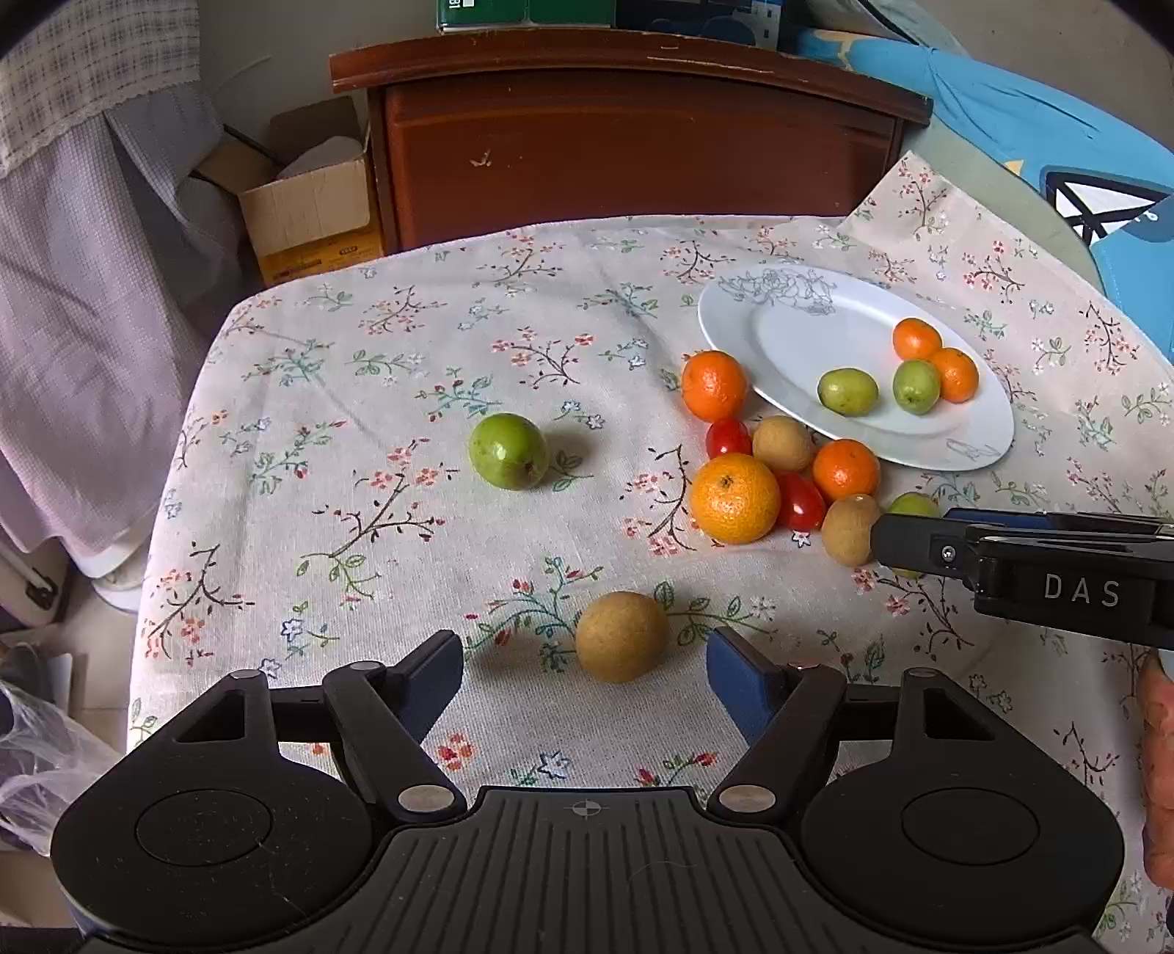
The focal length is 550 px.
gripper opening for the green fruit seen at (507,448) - 33 mm
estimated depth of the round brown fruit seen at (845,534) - 192 mm
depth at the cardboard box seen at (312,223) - 416 mm
